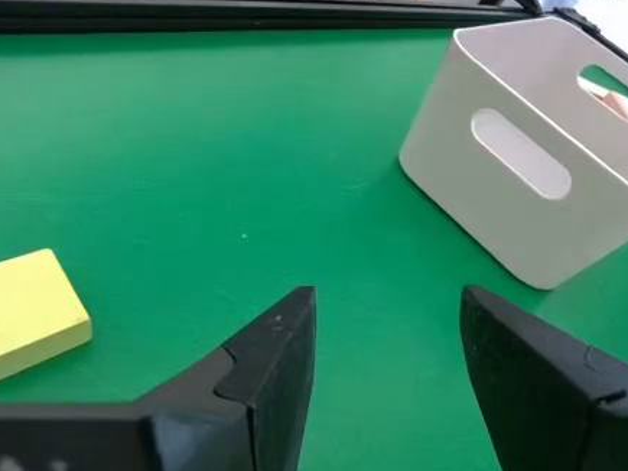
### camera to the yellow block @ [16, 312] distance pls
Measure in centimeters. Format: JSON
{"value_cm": 14.4}

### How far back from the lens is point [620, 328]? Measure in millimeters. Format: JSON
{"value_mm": 260}

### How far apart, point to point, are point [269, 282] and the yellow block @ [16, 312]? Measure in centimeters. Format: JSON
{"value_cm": 9.1}

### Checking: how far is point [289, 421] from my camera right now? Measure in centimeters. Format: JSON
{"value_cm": 8.1}

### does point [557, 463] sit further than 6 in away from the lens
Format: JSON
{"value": false}

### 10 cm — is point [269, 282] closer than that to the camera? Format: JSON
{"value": false}

